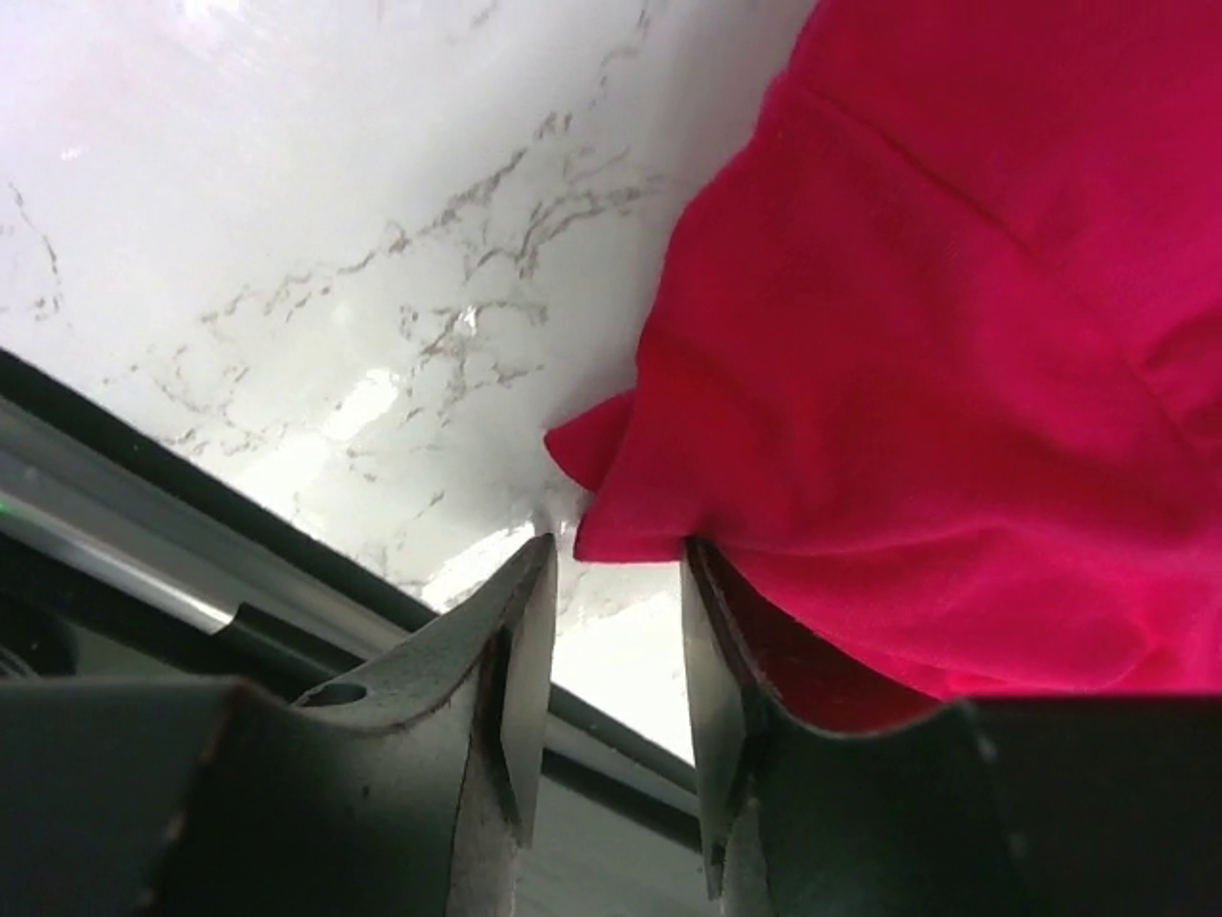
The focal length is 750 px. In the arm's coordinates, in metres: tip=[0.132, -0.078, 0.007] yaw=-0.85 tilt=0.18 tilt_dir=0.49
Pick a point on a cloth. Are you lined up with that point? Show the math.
Cloth: pixel (927, 396)
Spot straight below the gripper: (613, 555)
Offset right in the picture ≈ 0.051 m
Offset up in the picture ≈ 0.040 m
Picture right, in the arm's axes = (cos(yaw), sin(yaw)) = (cos(-0.85), sin(-0.85)) = (0.660, -0.751)
Picture up, in the arm's axes = (-sin(yaw), cos(yaw)) = (0.751, 0.660)
Move = offset right × picture right + offset up × picture up = 0.051 × (0.660, -0.751) + 0.040 × (0.751, 0.660) = (0.064, -0.012) m
Goal = tip + move = (0.132, -0.078) + (0.064, -0.012) = (0.196, -0.090) m
Length of the move = √(0.064² + (-0.012)²) = 0.065 m
Lined up (within 0.02 m)? 0.065 ≥ 0.02, so no
